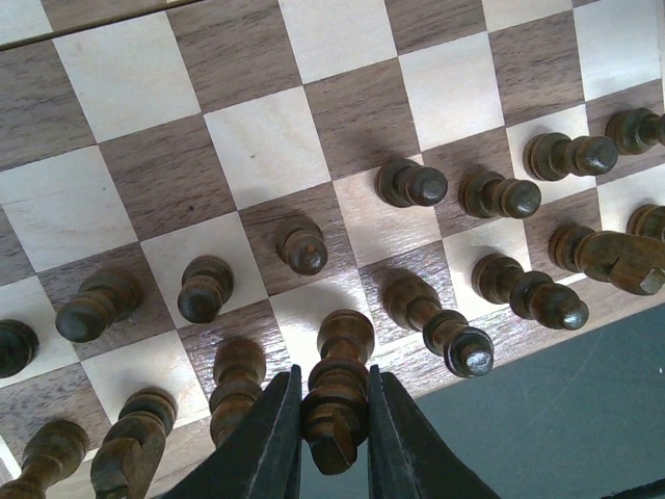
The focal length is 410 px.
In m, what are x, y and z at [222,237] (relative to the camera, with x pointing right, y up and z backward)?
(-0.034, 0.005, -0.125)

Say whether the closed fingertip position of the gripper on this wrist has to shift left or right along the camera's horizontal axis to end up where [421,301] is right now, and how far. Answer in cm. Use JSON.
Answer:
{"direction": "right", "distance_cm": 2.6}

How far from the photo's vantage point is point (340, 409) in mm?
88

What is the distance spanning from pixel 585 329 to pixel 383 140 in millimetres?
108

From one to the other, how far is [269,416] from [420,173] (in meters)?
0.07

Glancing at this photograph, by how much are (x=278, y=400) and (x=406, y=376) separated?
0.275ft

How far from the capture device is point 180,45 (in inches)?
4.44

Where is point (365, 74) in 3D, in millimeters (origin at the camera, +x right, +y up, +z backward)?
(10, 54, -123)

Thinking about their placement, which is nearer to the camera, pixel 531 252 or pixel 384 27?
pixel 384 27

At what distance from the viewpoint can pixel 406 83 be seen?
126mm

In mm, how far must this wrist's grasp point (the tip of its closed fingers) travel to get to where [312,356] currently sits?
44

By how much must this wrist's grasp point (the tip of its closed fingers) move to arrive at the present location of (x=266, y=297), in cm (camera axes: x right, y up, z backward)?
(-2.2, 1.8, -3.6)

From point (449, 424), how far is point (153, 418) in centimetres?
12.7

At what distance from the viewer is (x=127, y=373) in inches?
5.07

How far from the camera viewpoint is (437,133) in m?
0.13

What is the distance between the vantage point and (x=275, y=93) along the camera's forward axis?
0.12m

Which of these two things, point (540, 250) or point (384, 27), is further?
point (540, 250)

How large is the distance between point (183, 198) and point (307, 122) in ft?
0.14

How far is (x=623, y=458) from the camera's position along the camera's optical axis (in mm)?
207

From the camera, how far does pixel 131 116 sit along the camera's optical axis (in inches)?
4.50

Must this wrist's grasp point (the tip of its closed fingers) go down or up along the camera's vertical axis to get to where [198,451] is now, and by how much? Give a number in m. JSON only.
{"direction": "down", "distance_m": 0.035}

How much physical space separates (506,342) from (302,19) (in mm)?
130

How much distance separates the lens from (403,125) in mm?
128

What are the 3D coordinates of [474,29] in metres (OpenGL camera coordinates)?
(0.044, 0.070, -0.126)
